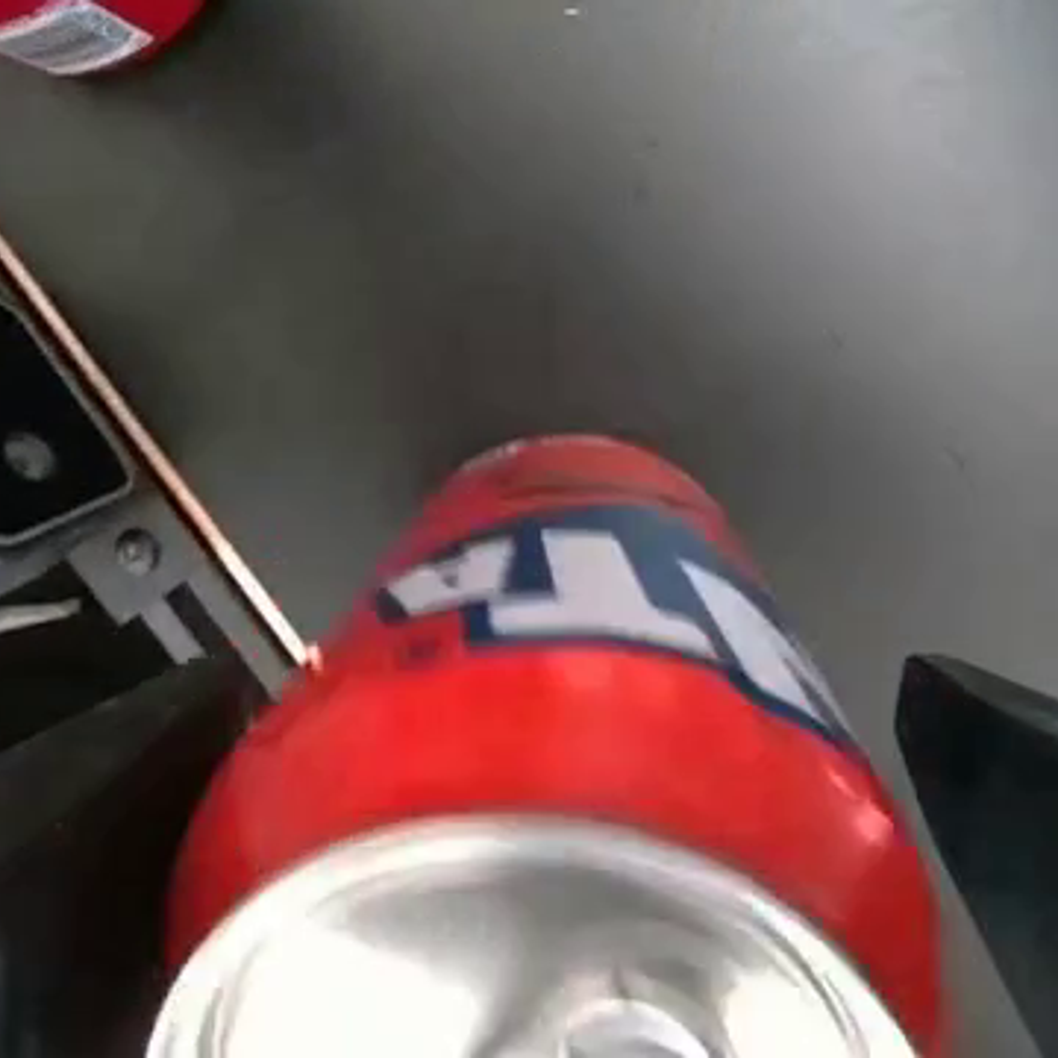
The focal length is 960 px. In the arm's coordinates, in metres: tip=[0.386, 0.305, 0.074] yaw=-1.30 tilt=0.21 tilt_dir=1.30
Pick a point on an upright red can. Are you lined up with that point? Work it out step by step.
Upright red can: pixel (542, 794)
Spot straight below the gripper: (613, 536)
Error right in the image ≈ 0.002 m
Error up in the image ≈ 0.017 m (measured parallel to the ground, though from here the point appears below the landing spot)
Image right, in the arm's axes = (cos(yaw), sin(yaw)) = (cos(-1.30), sin(-1.30)) = (0.267, -0.964)
Image up, in the arm's axes = (-sin(yaw), cos(yaw)) = (0.964, 0.267)
Move = error right × image right + error up × image up = 0.002 × (0.267, -0.964) + 0.017 × (0.964, 0.267) = (0.017, 0.003) m
Goal = tip + move = (0.386, 0.305) + (0.017, 0.003) = (0.403, 0.308) m
Distance to move = √(0.017² + 0.003²) = 0.017 m
Lined up (within 0.02 m)? 0.017 < 0.02, so yes
